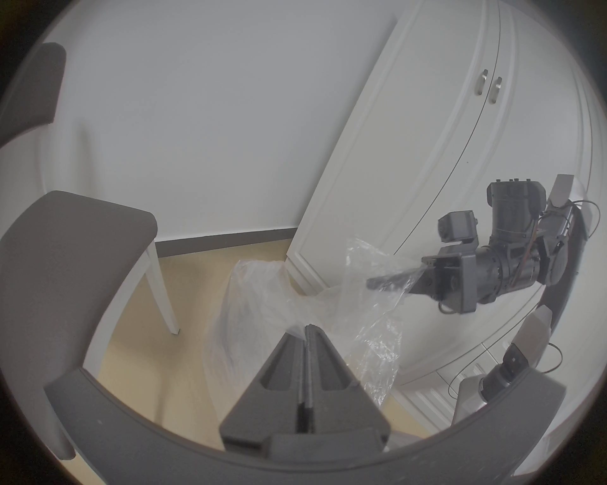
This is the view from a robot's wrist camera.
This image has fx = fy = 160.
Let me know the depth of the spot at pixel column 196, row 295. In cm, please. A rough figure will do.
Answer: 56cm
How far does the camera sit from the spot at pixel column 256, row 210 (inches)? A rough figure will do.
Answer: 32in
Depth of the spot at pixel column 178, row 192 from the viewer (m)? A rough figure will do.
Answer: 0.50m
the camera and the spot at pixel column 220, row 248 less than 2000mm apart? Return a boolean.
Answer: True
